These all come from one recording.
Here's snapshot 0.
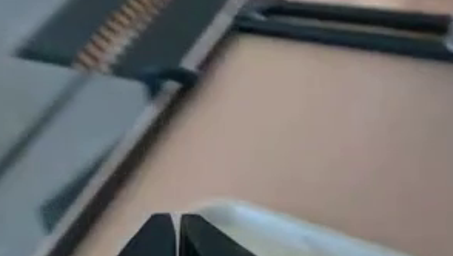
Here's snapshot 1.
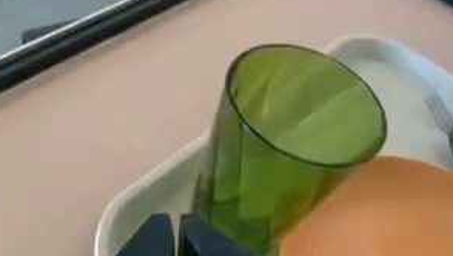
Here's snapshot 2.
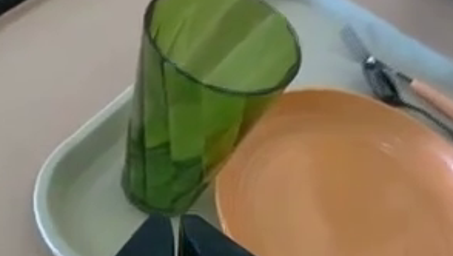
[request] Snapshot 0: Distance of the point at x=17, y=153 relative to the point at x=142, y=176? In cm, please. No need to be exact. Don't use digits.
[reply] One hundred eighty centimetres
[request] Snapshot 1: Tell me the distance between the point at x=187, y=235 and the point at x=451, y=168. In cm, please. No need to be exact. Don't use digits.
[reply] Fifty-six centimetres
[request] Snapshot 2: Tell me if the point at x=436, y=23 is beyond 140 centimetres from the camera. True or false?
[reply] False
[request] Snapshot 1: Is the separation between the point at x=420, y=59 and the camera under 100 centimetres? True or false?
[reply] True
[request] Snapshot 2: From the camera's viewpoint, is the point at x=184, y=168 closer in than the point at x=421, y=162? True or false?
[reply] True
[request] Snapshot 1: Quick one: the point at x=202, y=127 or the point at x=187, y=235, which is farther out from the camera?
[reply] The point at x=202, y=127
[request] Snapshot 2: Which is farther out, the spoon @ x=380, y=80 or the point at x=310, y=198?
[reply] The spoon @ x=380, y=80
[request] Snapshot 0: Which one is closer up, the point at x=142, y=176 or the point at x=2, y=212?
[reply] The point at x=142, y=176
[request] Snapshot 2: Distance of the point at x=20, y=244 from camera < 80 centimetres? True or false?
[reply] True
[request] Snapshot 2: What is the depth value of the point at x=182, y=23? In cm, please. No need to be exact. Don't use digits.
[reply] Thirty-three centimetres
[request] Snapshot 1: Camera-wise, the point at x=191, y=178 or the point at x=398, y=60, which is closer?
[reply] The point at x=191, y=178
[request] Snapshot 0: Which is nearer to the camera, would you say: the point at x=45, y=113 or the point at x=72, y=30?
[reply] The point at x=45, y=113
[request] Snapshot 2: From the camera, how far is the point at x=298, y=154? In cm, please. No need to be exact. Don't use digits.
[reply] Forty-eight centimetres
